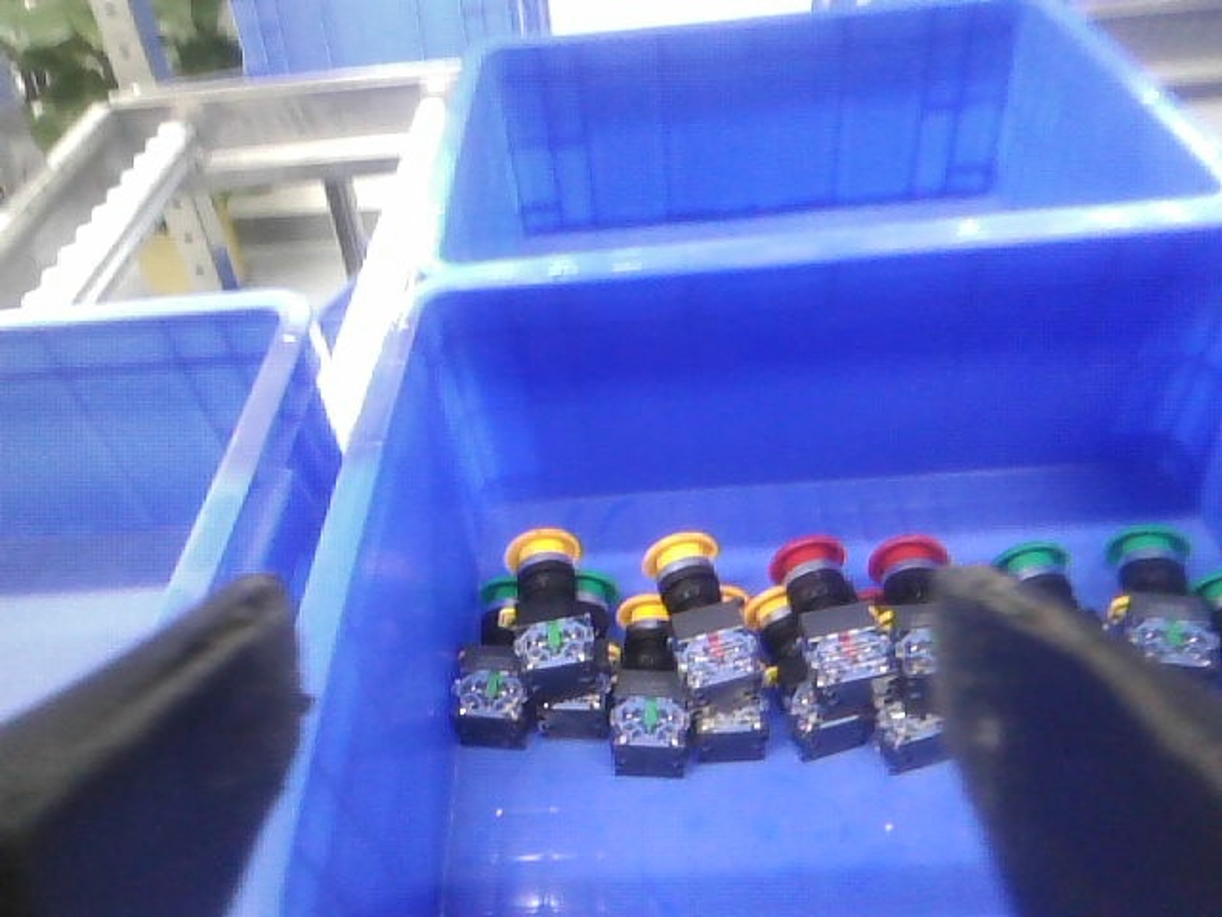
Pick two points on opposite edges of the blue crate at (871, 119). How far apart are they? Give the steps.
Physical span ≈ 42.5 cm
Opposite edges: (447, 146), (1175, 107)
Span in pixels = √((1175 - 447)² + (146 - 107)²) = 729 px
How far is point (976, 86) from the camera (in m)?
0.716
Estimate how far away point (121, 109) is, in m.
1.100
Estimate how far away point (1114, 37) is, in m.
1.030
